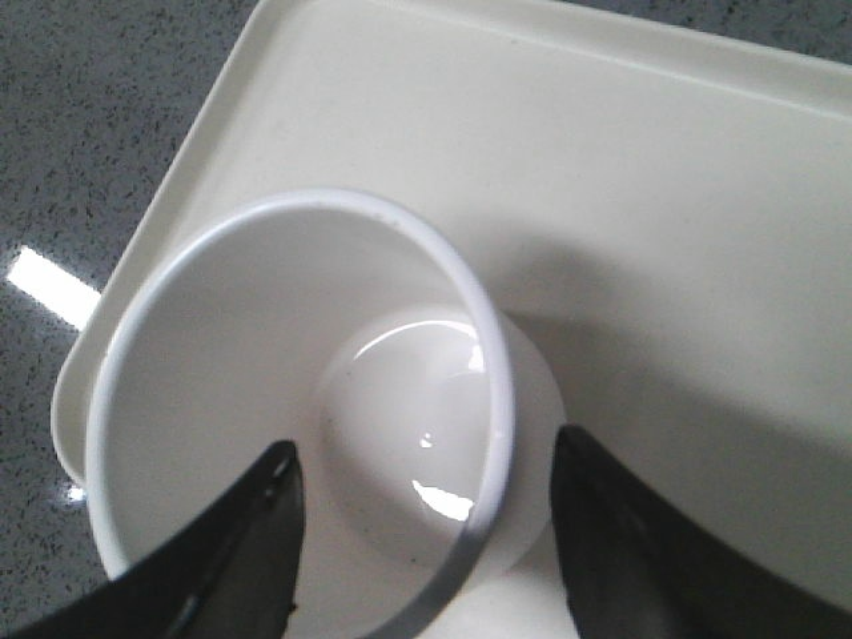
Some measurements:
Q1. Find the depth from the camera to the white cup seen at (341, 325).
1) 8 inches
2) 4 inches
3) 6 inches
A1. 1) 8 inches

